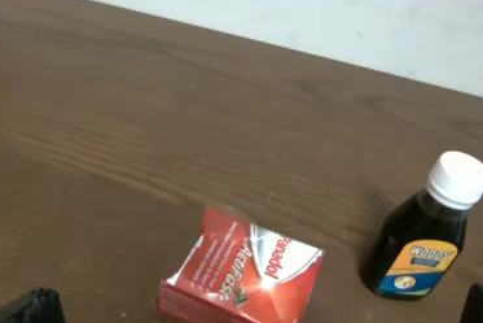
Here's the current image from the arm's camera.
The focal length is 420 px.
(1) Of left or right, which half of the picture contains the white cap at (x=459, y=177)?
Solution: Right.
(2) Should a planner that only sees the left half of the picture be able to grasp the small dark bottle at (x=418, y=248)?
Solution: No.
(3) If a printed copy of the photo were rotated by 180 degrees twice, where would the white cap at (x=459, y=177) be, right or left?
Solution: Right.
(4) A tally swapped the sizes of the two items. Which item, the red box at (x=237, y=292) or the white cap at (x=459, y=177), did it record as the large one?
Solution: The white cap.
